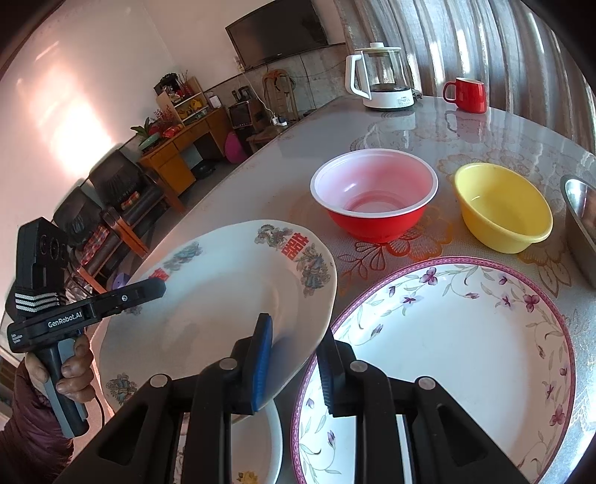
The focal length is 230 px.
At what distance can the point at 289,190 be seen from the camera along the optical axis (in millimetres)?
309

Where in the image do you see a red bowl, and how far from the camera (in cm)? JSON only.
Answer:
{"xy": [372, 194], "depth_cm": 23.6}

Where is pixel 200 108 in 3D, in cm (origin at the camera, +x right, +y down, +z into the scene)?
(-123.4, -201.2, 238.3)

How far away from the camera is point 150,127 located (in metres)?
2.005

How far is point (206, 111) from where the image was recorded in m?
2.338

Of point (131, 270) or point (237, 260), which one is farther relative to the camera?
point (131, 270)

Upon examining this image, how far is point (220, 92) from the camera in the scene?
7.026 ft

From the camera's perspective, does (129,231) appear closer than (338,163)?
No

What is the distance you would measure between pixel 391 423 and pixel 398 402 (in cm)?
1.8

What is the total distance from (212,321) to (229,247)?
0.066 meters

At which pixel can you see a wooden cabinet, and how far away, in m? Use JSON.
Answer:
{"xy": [178, 148], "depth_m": 2.133}

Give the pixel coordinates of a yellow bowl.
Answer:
(502, 208)

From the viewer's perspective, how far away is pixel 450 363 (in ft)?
0.368

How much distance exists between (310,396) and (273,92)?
2429 mm

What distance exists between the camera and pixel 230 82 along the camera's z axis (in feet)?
6.435

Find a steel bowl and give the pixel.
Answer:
[581, 216]

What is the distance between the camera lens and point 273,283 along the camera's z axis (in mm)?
161

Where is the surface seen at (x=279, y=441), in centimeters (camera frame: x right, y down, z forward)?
(-0.8, 10.5, 10.1)

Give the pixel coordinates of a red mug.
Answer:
(467, 95)

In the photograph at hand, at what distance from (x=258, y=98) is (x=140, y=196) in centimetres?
164.4

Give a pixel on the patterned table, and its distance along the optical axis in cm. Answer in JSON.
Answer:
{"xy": [428, 134], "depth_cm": 31.3}

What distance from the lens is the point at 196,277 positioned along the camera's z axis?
19.6 cm

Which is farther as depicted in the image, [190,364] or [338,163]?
[338,163]
